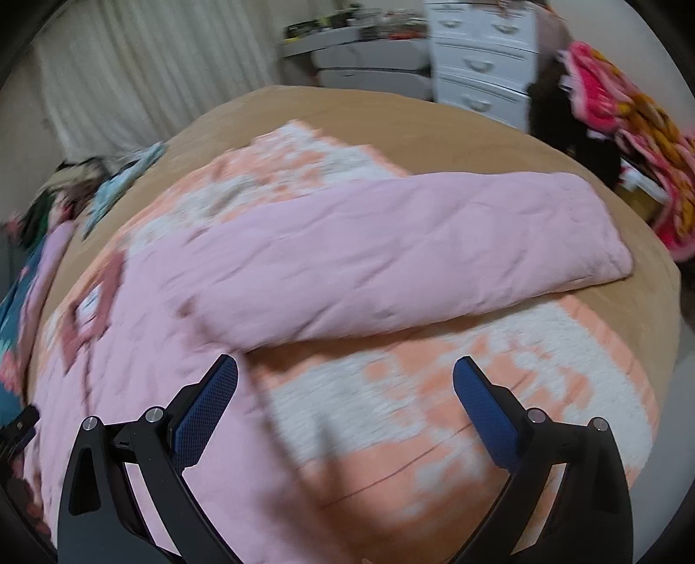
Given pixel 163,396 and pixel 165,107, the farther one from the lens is pixel 165,107.
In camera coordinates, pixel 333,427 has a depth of 15.2 centimeters.
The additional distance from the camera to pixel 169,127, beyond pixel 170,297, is 153.7 centimeters.
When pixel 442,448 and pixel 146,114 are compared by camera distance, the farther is pixel 146,114.
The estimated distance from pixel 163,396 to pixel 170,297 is 8.7 centimeters.
